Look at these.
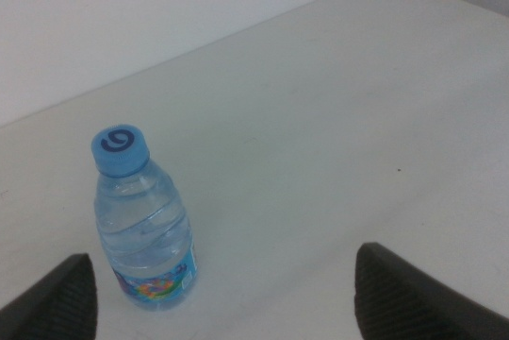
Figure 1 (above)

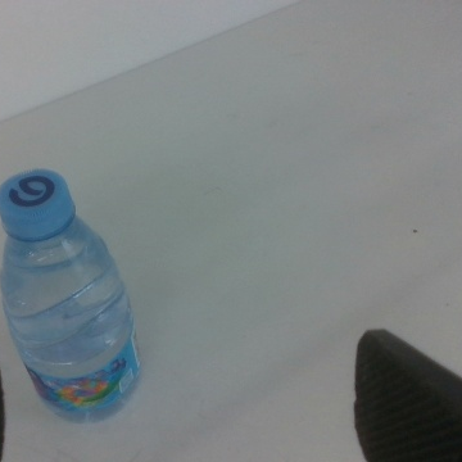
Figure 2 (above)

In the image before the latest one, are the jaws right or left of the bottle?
right
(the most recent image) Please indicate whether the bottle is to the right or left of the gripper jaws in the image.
left
